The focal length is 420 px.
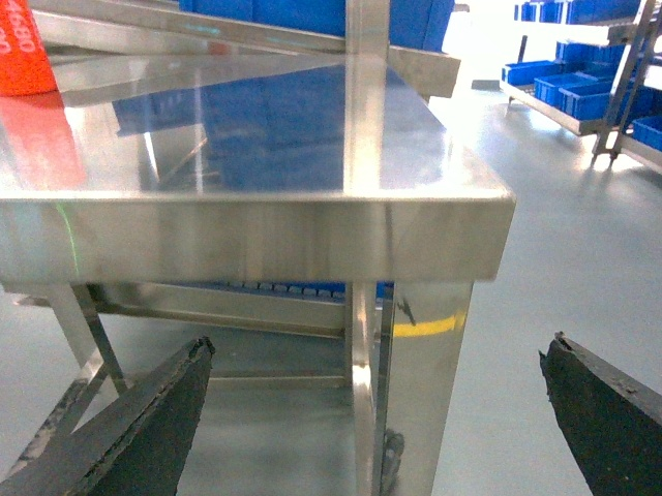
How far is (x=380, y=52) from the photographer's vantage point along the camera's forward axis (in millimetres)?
618

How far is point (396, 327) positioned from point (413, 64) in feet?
2.03

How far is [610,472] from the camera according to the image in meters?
0.08

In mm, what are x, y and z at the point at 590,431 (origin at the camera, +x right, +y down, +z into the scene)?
(51, 35, 83)

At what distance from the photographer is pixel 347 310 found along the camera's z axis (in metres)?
0.92

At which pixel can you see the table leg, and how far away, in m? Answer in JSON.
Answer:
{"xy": [414, 393], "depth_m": 0.236}

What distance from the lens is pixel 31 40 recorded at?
1.190 ft

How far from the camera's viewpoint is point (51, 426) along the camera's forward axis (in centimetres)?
75.3

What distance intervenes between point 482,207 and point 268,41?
62.2 centimetres

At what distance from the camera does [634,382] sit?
78mm

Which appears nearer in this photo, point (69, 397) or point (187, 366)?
point (187, 366)

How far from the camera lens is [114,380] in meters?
0.94

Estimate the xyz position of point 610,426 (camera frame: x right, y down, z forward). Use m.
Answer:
(0.051, 0.032, 0.077)

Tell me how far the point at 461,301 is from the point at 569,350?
12.0 centimetres

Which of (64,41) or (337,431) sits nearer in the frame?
(64,41)

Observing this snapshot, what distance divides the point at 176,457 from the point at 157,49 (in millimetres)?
744

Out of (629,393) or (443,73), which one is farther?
(443,73)

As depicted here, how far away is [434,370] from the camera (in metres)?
0.23
